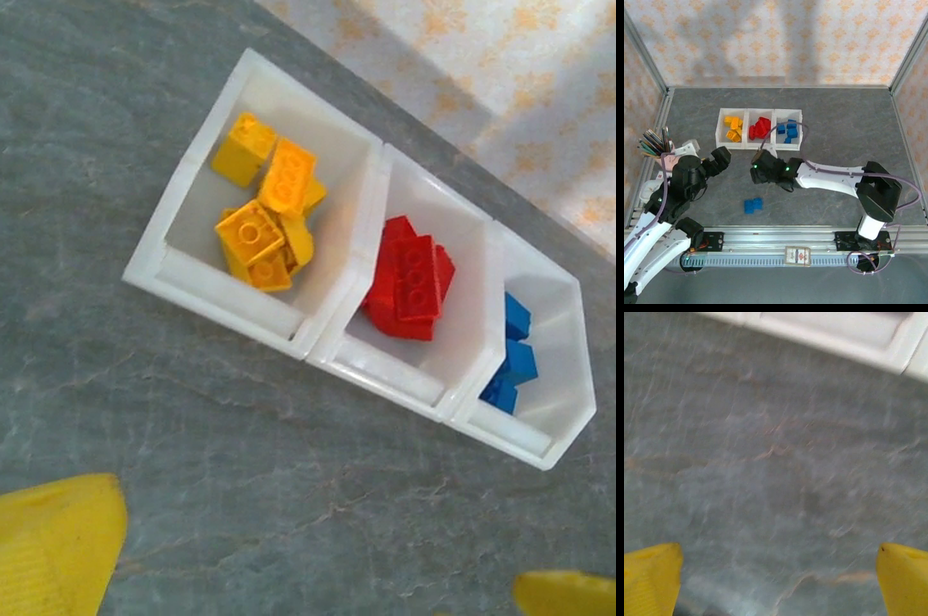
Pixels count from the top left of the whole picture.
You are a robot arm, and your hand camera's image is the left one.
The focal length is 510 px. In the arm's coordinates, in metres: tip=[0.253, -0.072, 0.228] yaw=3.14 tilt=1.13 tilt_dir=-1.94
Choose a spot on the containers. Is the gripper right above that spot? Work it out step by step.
Containers: pixel (218, 293)
Where the gripper would land: (105, 572)
Error right in the picture ~ 0.019 m
Error up in the picture ~ 0.147 m
Picture right, in the arm's axes = (cos(yaw), sin(yaw)) = (cos(3.14), sin(3.14)) = (-1.000, 0.002)
Picture up, in the arm's axes = (-sin(yaw), cos(yaw)) = (-0.002, -1.000)
Move = error right * picture right + error up * picture up = 0.019 * (-1.000, 0.002) + 0.147 * (-0.002, -1.000) = (-0.019, -0.147) m
New position = tip + move = (0.253, -0.072) + (-0.019, -0.147) = (0.234, -0.219) m
Length of the move = sqrt((-0.019)**2 + (-0.147)**2) = 0.148 m
Lined up (within 0.02 m)? 0.148 >= 0.02, so no
